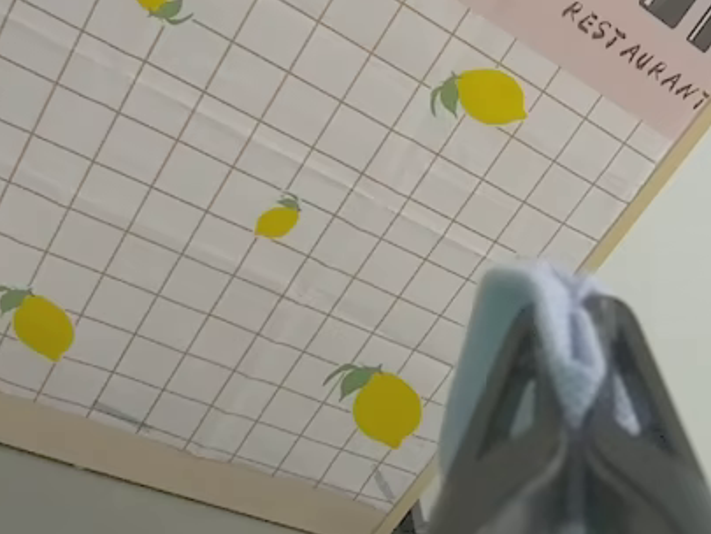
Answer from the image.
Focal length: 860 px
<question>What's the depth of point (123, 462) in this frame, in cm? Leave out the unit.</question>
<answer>98.6</answer>
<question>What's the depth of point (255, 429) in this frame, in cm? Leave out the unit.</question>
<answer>97.0</answer>
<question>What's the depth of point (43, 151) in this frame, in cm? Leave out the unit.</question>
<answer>79.9</answer>
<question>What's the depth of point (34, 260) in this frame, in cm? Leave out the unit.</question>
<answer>85.5</answer>
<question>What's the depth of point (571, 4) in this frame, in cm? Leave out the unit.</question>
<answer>73.8</answer>
